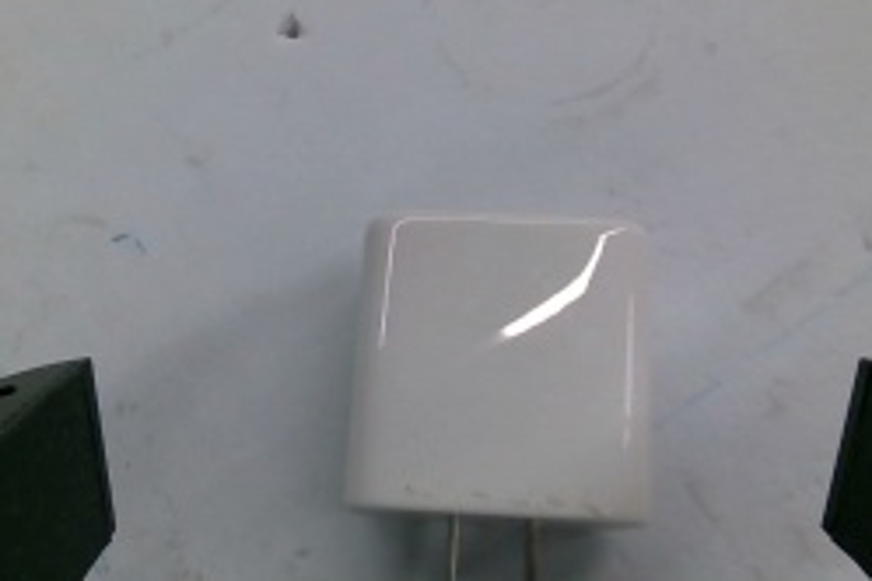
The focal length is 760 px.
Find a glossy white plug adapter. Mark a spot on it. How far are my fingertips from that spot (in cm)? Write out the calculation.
Where the fingertips would meet: pixel (467, 391), depth: about 11.2 cm
Glossy white plug adapter: pixel (499, 379), depth: about 11.6 cm
Forward = object depth - fingertip depth = 11.6 - 11.2 = 0.4 cm
Right of the fingertips: about 0.5 cm
Down from the fingertips: about -0.2 cm
Total distance = sqrt(forward^2 + right^2 + down^2) = sqrt(0.4^2 + 0.5^2 + (-0.2)^2) = 0.7 cm
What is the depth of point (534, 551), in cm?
13.5
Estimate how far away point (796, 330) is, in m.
0.145
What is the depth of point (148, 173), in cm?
15.9
